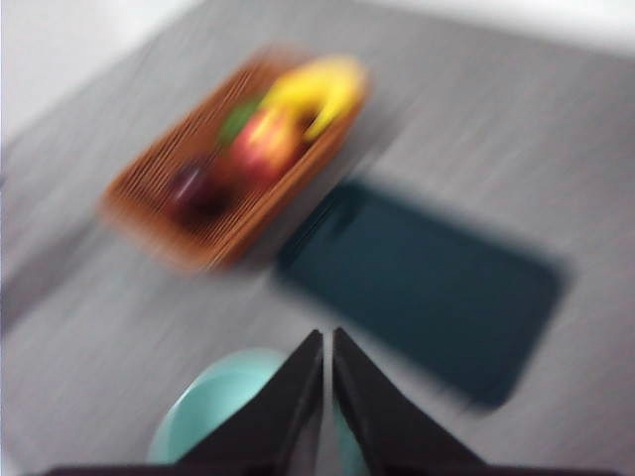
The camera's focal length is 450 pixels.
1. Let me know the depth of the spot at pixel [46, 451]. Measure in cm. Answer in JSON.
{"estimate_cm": 40.8}
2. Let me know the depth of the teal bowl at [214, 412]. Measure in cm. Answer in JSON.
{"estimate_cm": 38.2}
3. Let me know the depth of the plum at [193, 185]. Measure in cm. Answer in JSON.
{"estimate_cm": 50.0}
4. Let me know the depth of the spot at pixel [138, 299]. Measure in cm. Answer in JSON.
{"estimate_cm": 49.7}
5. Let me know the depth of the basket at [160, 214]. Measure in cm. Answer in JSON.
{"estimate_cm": 55.8}
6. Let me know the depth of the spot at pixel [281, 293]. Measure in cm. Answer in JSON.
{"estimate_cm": 47.4}
